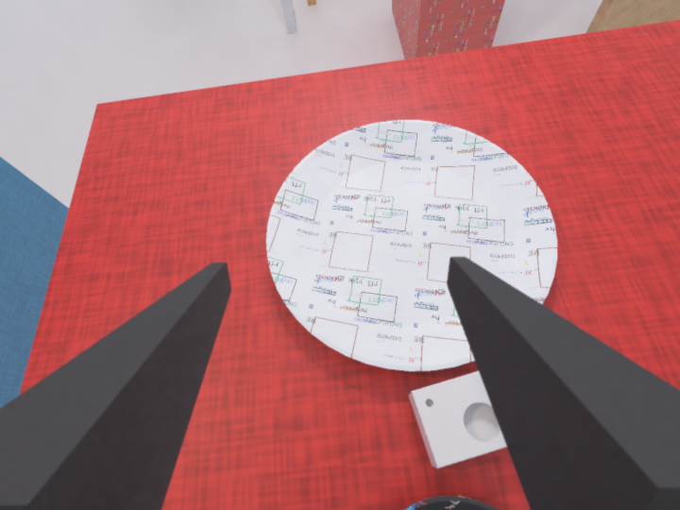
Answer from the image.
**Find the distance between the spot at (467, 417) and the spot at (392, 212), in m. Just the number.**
0.169

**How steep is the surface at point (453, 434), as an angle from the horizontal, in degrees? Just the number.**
0

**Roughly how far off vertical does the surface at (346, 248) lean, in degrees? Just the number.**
90

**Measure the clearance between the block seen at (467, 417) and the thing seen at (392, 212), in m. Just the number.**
0.008

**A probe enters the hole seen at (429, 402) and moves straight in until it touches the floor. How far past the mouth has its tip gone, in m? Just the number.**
0.005

